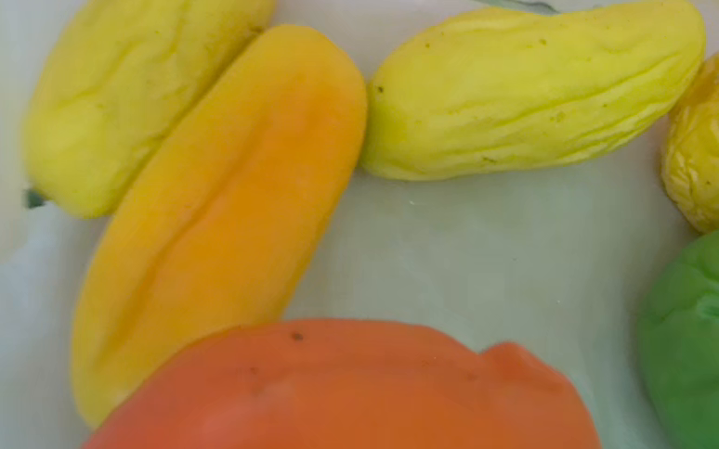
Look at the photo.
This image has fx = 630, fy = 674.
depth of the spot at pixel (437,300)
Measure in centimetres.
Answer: 20.9
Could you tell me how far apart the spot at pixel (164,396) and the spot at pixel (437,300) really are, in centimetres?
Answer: 14.1
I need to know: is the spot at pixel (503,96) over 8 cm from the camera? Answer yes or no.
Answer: Yes
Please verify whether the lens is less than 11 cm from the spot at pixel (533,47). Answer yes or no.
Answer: No
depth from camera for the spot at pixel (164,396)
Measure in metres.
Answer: 0.076
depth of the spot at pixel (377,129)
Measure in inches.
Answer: 7.6
